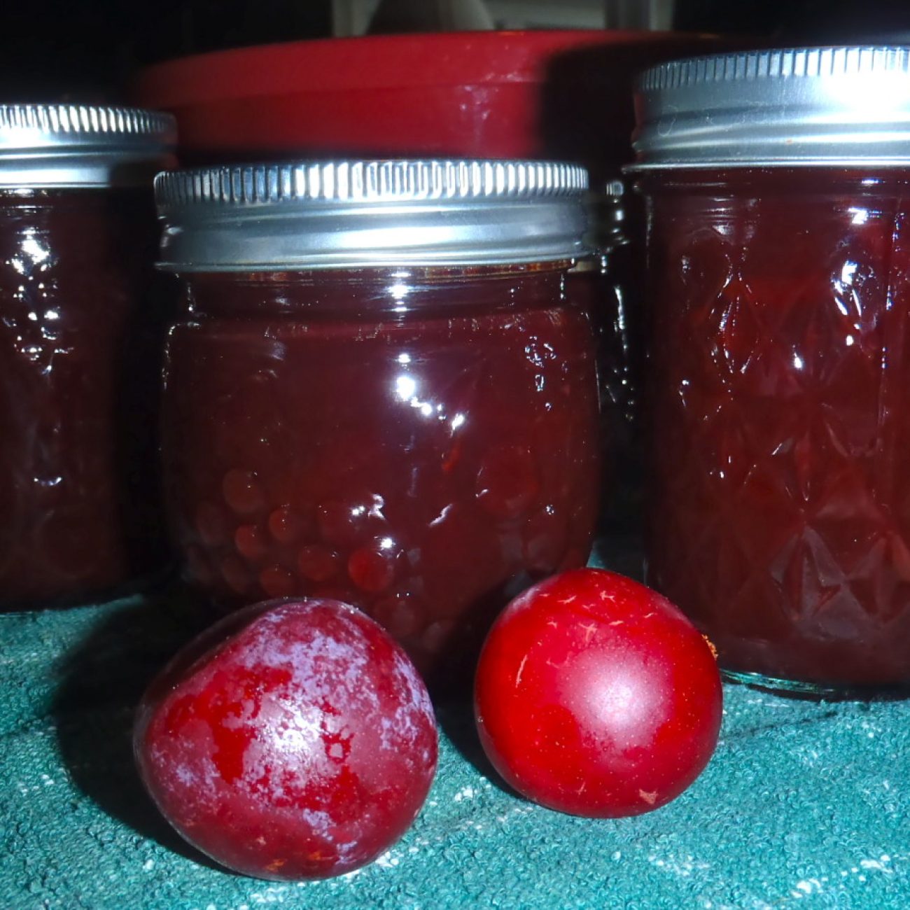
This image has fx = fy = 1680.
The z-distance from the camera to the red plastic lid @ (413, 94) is 14 inches.
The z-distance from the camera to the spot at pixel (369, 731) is 10 inches.
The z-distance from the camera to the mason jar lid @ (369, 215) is 11 inches.
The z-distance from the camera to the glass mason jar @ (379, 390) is 11 inches.
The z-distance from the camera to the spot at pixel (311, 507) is 11 inches.
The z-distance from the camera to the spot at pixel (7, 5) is 17 inches.
